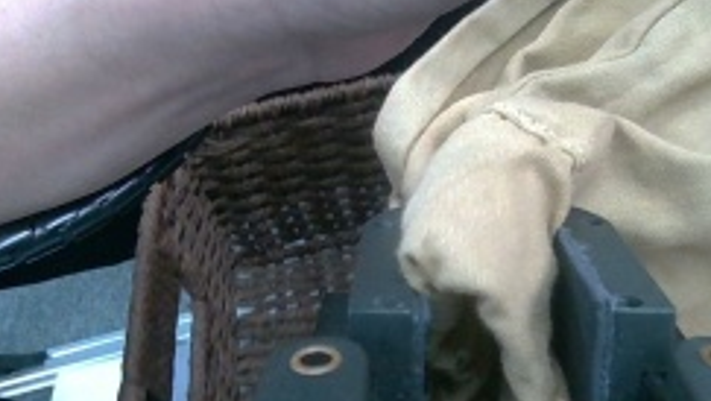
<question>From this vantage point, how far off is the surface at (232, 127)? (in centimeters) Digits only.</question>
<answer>36.1</answer>
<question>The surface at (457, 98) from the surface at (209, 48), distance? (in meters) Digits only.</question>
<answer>0.065</answer>
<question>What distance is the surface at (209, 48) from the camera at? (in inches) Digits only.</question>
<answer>6.5</answer>
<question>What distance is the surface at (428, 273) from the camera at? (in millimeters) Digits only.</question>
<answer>85</answer>
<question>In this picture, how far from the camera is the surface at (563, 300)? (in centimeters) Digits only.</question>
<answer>8.8</answer>
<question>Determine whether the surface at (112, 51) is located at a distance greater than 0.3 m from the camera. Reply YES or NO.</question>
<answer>NO.</answer>
